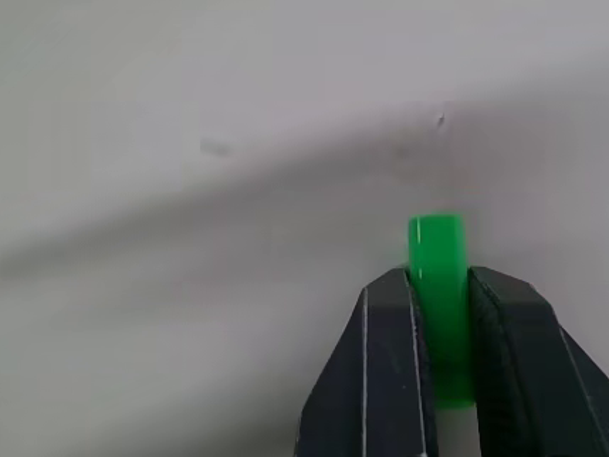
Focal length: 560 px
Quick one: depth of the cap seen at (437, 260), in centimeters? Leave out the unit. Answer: 9.0
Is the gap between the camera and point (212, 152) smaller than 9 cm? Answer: No.
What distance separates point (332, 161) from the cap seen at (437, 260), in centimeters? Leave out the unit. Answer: 4.0
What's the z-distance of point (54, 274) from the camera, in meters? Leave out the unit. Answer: 0.108
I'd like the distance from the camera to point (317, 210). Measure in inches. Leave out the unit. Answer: 4.6
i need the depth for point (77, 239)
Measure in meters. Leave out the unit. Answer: 0.111
